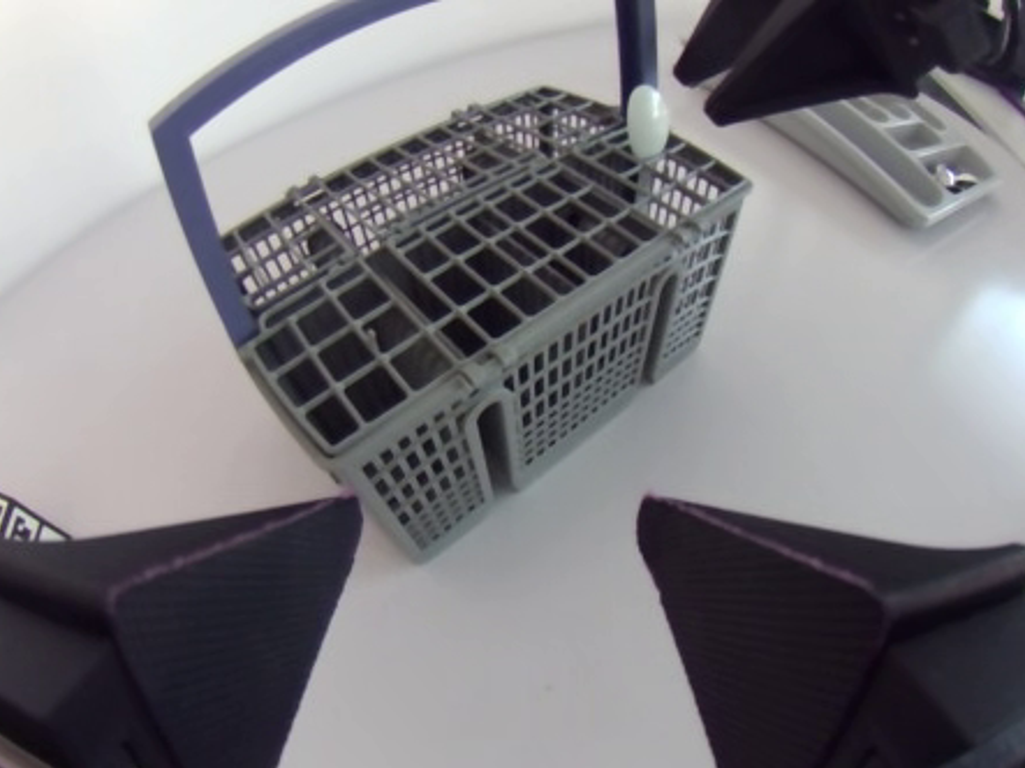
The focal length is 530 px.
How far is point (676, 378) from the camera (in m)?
0.292
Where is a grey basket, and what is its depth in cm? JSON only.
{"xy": [477, 276], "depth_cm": 18.2}
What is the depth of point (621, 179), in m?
0.213
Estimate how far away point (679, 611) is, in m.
0.086
